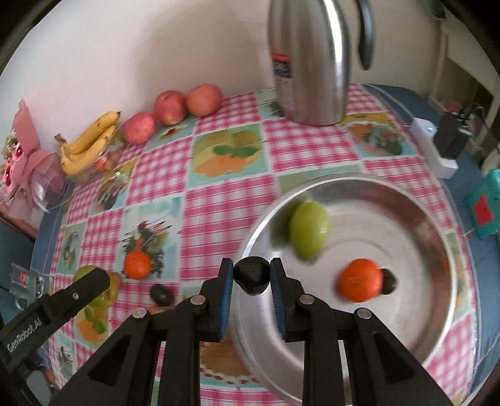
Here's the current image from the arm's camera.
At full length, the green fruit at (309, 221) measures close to 56mm.
